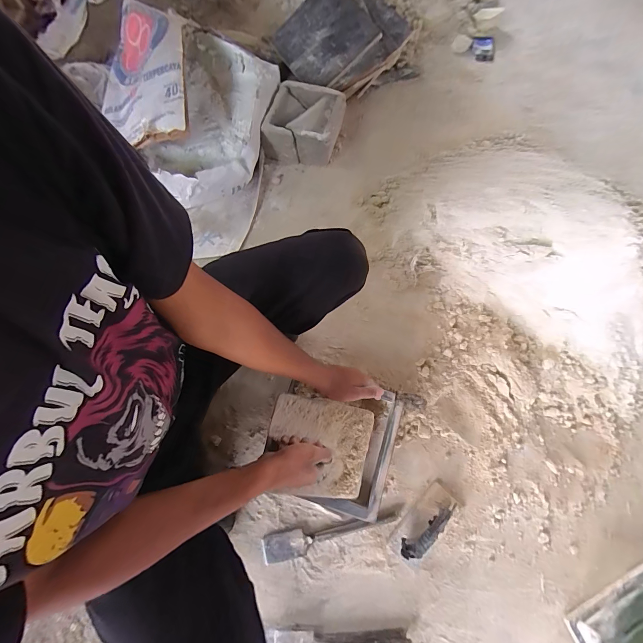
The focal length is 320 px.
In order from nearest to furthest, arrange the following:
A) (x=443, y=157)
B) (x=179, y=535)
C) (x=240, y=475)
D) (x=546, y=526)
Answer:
(x=179, y=535) < (x=240, y=475) < (x=546, y=526) < (x=443, y=157)

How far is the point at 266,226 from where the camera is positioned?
89.3 cm

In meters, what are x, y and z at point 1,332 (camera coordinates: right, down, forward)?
(-0.166, 0.006, 0.168)

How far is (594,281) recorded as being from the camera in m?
0.691

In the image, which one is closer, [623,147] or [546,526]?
[546,526]

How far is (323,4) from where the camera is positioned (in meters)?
0.872

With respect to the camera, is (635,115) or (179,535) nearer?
(179,535)

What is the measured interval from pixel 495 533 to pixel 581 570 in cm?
18.3

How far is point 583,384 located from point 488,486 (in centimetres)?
33.8

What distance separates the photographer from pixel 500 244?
76.0cm

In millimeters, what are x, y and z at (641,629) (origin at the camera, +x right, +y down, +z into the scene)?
(599, 575, 606)

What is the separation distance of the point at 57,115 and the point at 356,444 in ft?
1.954

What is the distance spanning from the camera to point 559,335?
79.3 cm

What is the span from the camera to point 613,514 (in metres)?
0.749

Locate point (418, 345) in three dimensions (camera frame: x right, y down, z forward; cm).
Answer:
(24.9, 6.1, 83.2)

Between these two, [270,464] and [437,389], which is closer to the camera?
[270,464]

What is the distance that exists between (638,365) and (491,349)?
1.122 ft

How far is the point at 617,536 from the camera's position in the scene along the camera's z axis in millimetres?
731

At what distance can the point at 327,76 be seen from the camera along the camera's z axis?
93.3 centimetres

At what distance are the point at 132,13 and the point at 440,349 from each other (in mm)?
1168

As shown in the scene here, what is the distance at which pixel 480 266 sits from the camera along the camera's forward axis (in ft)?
2.643

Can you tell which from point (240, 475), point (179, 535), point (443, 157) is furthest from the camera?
point (443, 157)

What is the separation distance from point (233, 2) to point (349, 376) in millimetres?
1269
